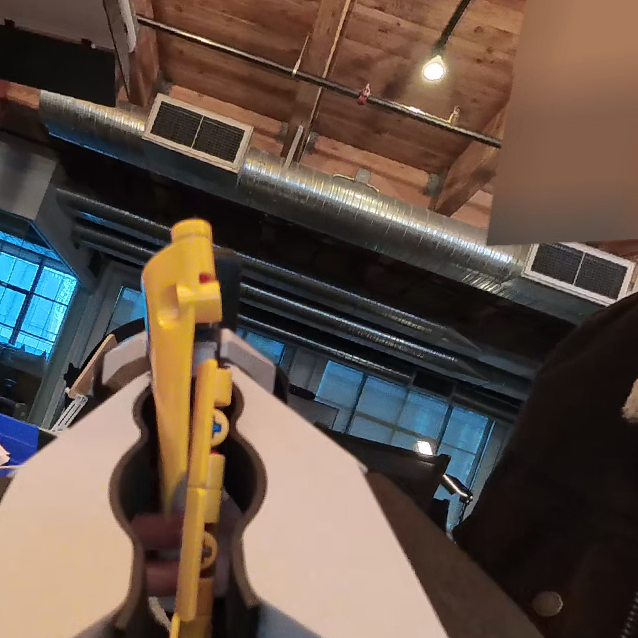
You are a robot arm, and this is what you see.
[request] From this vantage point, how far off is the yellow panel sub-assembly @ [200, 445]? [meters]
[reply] Approximately 0.101 meters.
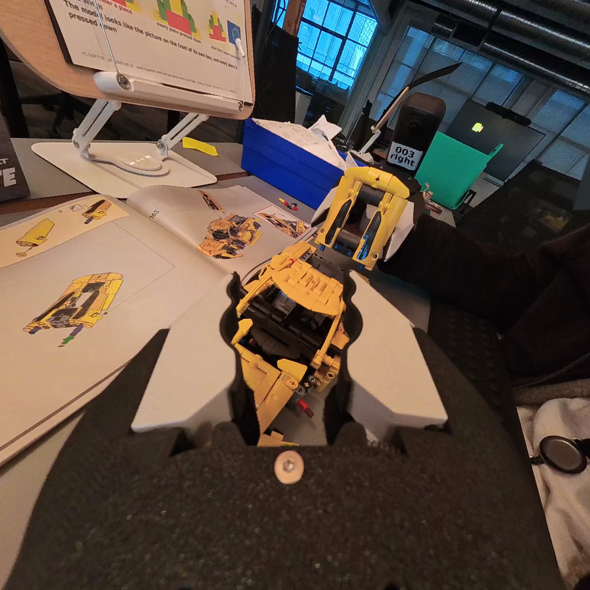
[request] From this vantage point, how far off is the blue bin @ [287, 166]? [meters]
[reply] Approximately 0.546 meters.
